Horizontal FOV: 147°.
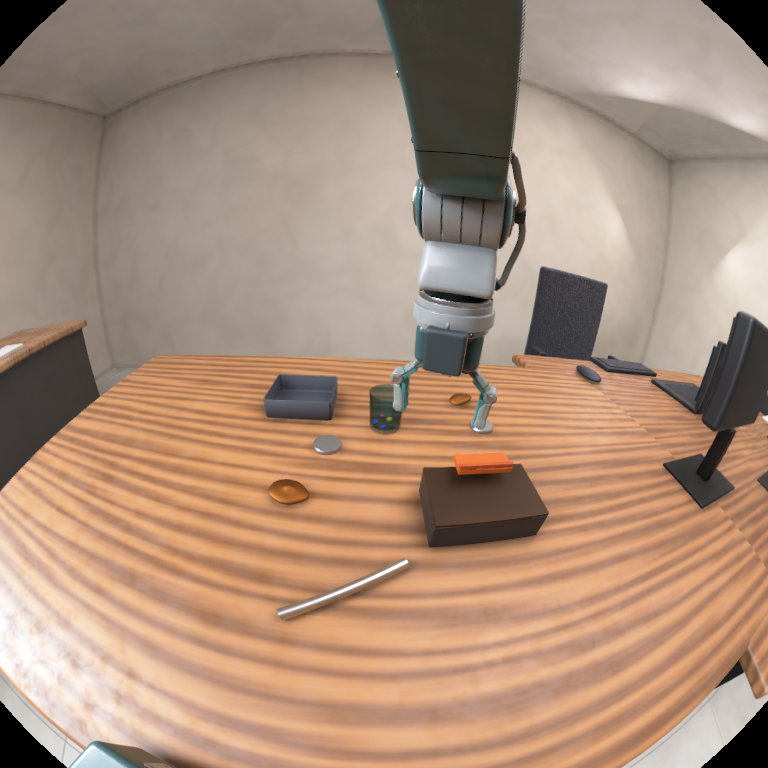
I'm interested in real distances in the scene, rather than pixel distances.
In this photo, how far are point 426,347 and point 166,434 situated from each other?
642 millimetres

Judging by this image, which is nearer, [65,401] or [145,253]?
[65,401]

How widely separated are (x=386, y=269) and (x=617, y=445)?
210.2cm

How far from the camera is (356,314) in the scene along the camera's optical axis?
246.7 centimetres

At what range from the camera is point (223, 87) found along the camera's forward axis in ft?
4.66

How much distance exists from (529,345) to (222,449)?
6.054 ft

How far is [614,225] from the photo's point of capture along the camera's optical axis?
82.14 inches

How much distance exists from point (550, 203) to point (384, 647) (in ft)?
9.87

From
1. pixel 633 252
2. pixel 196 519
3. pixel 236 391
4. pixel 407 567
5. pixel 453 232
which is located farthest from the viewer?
pixel 633 252

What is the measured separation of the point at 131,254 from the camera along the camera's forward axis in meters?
2.02

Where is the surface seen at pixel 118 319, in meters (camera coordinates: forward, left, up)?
(2.293, 2.872, 0.698)

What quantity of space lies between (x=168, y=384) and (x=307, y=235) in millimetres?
1829

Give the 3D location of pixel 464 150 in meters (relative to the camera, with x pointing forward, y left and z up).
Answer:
(0.114, -0.040, 0.117)

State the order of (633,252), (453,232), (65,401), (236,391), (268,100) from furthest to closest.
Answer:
(633,252) → (268,100) → (65,401) → (236,391) → (453,232)

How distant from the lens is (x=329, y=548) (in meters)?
0.38

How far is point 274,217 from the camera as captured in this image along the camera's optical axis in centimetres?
206.2

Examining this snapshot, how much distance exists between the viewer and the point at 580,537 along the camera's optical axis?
1.250ft

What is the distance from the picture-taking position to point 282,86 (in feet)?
4.96

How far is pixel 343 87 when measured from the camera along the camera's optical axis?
1569 millimetres

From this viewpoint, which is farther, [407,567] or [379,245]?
[379,245]

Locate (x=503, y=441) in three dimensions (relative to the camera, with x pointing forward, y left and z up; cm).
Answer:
(63.4, -27.0, -13.0)

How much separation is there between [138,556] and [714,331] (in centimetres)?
398.6
